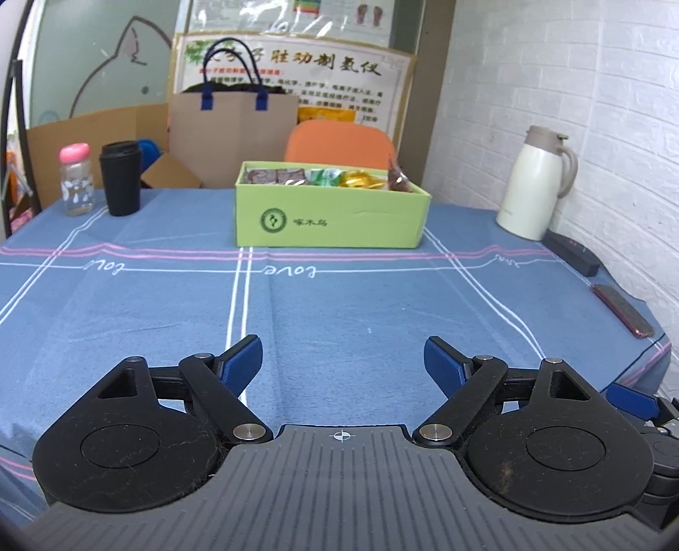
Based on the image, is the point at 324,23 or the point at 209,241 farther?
the point at 324,23

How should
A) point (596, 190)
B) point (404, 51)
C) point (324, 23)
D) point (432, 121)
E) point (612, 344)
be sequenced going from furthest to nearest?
1. point (432, 121)
2. point (404, 51)
3. point (324, 23)
4. point (596, 190)
5. point (612, 344)

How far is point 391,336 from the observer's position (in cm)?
30.7

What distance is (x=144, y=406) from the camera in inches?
2.42

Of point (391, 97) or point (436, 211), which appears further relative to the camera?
point (391, 97)

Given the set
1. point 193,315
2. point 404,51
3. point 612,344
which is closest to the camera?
point 193,315

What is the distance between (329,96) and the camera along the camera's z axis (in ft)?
3.639

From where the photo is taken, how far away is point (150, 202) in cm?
51.5

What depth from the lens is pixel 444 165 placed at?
1.174 metres

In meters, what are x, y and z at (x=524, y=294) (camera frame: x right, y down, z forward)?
(0.263, 0.041, 0.417)

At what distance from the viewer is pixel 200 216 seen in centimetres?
49.2

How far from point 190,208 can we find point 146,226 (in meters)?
0.102

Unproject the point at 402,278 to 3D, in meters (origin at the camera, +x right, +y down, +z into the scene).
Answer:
(0.073, 0.015, 0.410)

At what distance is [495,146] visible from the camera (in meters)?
0.871

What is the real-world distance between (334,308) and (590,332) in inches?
14.35

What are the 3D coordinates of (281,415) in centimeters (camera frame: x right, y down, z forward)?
(-4.7, 10.8, 21.0)

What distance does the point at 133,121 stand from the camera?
515 millimetres

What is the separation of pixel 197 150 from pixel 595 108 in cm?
111.2

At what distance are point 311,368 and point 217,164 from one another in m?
0.864

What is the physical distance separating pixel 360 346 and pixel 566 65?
84.3 cm

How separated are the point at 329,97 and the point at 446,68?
51.5 centimetres

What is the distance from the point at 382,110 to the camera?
1186 millimetres

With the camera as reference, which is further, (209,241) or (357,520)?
(209,241)
